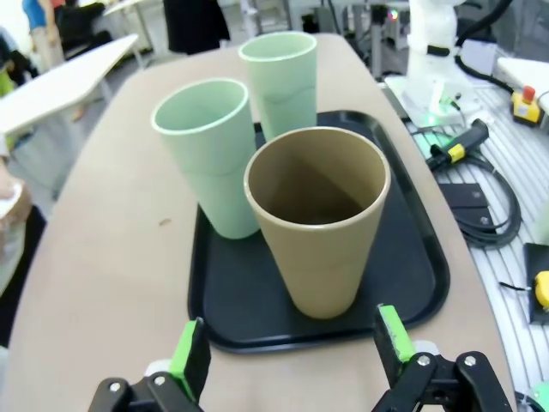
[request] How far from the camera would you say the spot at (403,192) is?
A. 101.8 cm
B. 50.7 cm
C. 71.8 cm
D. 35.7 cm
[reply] D. 35.7 cm
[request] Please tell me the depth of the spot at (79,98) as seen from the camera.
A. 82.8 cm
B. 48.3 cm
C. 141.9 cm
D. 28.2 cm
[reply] A. 82.8 cm
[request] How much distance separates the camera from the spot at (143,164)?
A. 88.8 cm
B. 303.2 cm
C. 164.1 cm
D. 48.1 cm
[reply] D. 48.1 cm
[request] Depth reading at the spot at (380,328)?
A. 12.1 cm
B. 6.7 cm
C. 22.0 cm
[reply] A. 12.1 cm
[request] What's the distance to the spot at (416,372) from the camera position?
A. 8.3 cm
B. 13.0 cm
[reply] A. 8.3 cm
